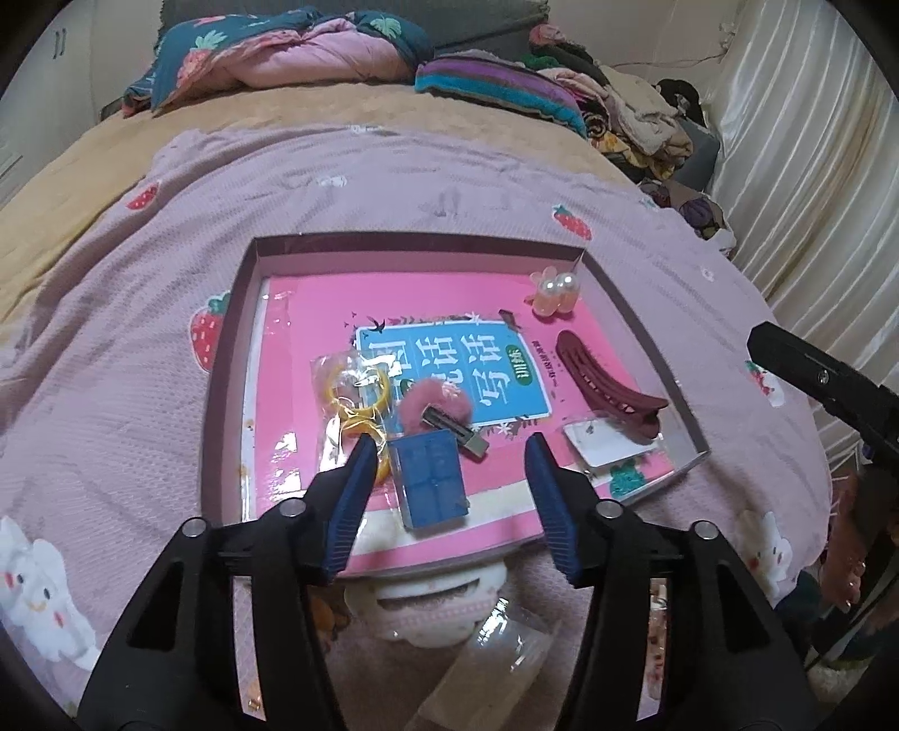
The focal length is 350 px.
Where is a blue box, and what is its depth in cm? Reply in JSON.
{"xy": [431, 487], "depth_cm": 15.1}
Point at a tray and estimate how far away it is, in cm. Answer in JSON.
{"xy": [419, 245], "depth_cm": 27.1}
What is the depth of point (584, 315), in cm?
30.7
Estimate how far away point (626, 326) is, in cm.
27.5
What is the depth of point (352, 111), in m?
0.595
